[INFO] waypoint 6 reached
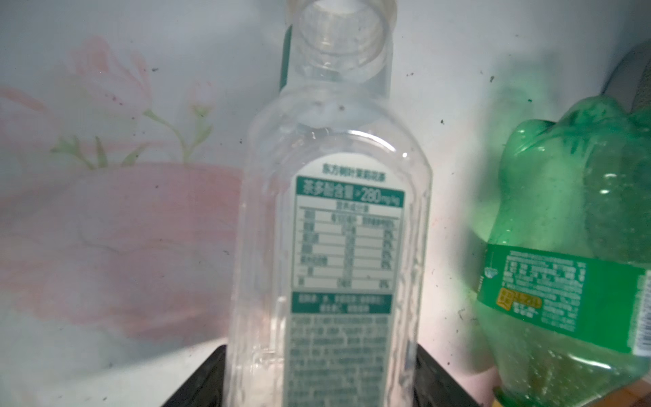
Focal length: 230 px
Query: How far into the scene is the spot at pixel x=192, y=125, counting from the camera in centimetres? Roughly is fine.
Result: Approx. 10 centimetres
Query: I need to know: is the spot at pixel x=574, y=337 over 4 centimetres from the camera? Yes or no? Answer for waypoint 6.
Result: Yes
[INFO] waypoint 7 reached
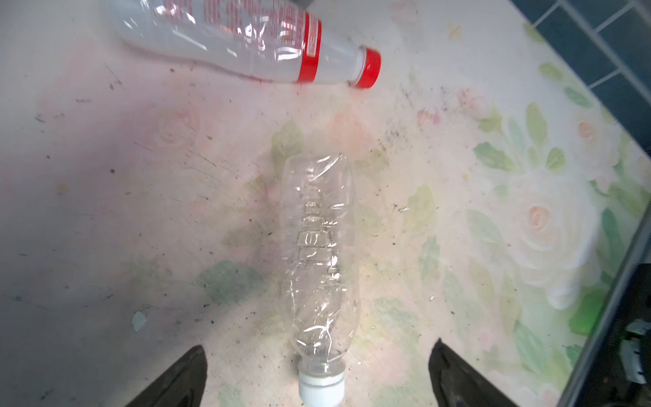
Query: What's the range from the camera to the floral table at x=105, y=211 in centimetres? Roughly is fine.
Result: Approx. 17 centimetres
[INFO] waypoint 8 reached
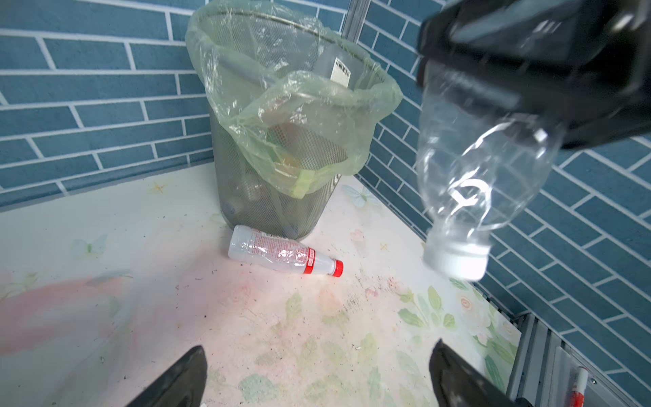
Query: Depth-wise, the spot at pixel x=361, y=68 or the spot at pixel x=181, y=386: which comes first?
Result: The spot at pixel x=181, y=386
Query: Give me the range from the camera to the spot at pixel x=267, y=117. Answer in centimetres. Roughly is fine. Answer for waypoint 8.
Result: Approx. 21 centimetres
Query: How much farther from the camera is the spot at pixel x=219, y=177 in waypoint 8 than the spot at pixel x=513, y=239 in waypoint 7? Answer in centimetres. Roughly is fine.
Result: 17 centimetres
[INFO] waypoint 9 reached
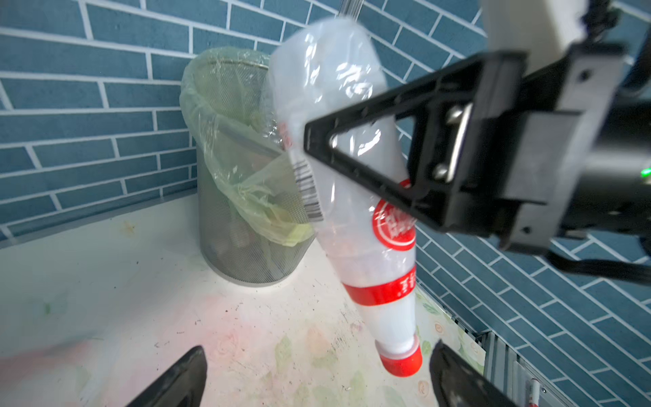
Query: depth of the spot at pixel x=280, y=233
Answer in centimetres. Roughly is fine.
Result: Approx. 30 centimetres
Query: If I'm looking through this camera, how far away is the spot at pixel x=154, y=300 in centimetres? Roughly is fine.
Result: Approx. 36 centimetres
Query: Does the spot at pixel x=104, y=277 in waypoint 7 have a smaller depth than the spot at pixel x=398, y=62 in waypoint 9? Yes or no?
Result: Yes
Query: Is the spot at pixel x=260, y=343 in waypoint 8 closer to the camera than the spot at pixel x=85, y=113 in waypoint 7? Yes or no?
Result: No
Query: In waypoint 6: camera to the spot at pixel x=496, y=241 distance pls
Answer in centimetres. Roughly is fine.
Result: Approx. 12 centimetres
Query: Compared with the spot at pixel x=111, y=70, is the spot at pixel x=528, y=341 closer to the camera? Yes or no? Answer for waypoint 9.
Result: No
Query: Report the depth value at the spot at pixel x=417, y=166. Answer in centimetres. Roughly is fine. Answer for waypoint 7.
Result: Approx. 23 centimetres
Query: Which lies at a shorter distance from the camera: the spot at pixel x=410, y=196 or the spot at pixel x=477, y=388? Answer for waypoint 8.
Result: The spot at pixel x=477, y=388
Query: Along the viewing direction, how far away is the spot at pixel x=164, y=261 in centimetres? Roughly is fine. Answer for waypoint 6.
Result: Approx. 10 centimetres
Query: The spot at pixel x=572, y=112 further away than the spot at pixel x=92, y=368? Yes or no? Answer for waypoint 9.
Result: No
